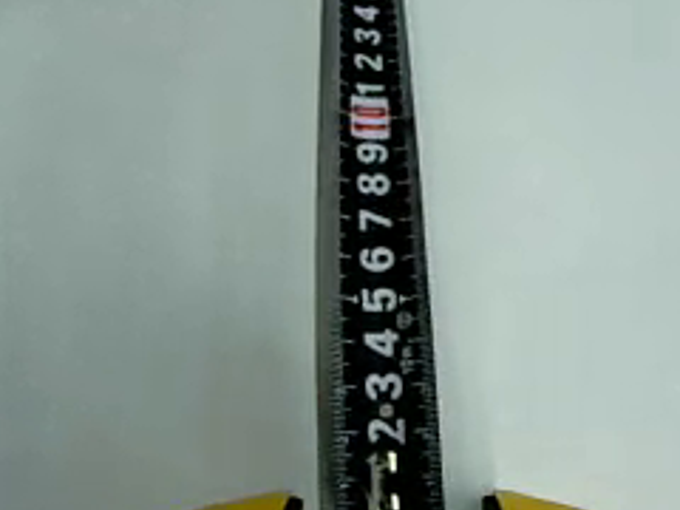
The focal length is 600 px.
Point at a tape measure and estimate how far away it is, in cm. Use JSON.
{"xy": [381, 429], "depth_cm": 12.4}
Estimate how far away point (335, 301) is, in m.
0.140
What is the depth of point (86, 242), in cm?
15.5
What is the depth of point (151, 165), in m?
0.166
